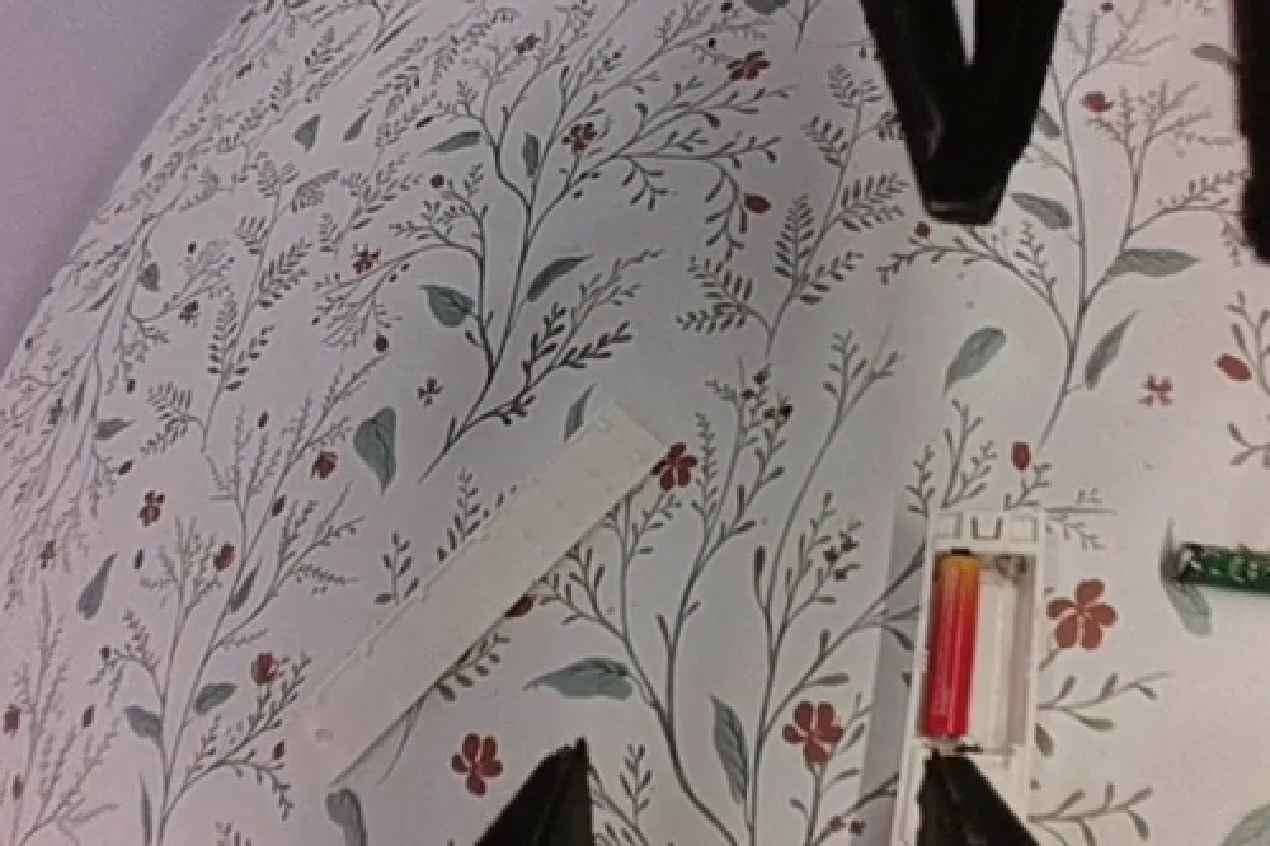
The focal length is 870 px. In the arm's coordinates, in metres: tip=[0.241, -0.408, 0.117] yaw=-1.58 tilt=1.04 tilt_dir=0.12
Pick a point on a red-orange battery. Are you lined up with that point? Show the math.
Red-orange battery: at (953, 603)
Where the gripper would land if lowered straight down: (863, 823)
Gap right in the picture ≈ 0.026 m
Gap up in the picture ≈ 0.049 m
Picture right, in the arm's axes = (cos(yaw), sin(yaw)) = (cos(-1.58), sin(-1.58)) = (-0.009, -1.000)
Picture up, in the arm's axes = (-sin(yaw), cos(yaw)) = (1.000, -0.009)
Move = gap right × picture right + gap up × picture up = 0.026 × (-0.009, -1.000) + 0.049 × (1.000, -0.009) = (0.049, -0.026) m
Target = tip + move = (0.241, -0.408) + (0.049, -0.026) = (0.290, -0.434) m
Distance to move = √(0.049² + (-0.026)²) = 0.055 m
Lined up (within 0.02 m)? 0.055 ≥ 0.02, so no
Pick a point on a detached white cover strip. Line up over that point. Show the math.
Detached white cover strip: at (565, 501)
Where the gripper would land if lowered straight down: (863, 823)
Gap right in the picture ≈ -0.085 m
Gap up in the picture ≈ 0.094 m
Picture right, in the arm's axes = (cos(yaw), sin(yaw)) = (cos(-1.58), sin(-1.58)) = (-0.009, -1.000)
Picture up, in the arm's axes = (-sin(yaw), cos(yaw)) = (1.000, -0.009)
Move = gap right × picture right + gap up × picture up = -0.085 × (-0.009, -1.000) + 0.094 × (1.000, -0.009) = (0.095, 0.084) m
Target = tip + move = (0.241, -0.408) + (0.095, 0.084) = (0.336, -0.324) m
Distance to move = √(0.095² + 0.084²) = 0.127 m
Lined up to begin with (within 0.02 m)? 0.127 ≥ 0.02, so no
